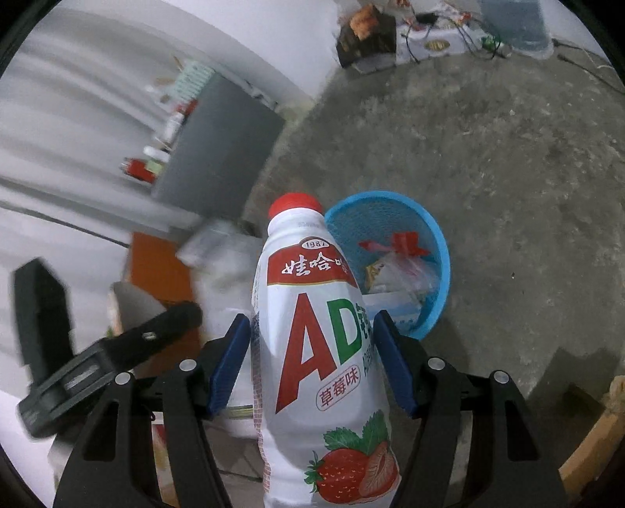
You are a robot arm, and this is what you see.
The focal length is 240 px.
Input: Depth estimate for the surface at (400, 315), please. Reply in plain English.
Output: Roughly 0.437 meters from the viewpoint.
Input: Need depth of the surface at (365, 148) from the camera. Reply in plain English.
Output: Somewhere near 0.653 meters.
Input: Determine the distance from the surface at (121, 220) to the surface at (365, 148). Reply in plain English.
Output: approx 1.082 meters
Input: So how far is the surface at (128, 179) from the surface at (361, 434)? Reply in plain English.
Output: They're about 1.260 meters apart.
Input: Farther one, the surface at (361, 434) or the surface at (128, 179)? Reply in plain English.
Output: The surface at (128, 179) is the more distant one.
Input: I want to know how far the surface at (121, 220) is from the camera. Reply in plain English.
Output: Around 0.867 meters.
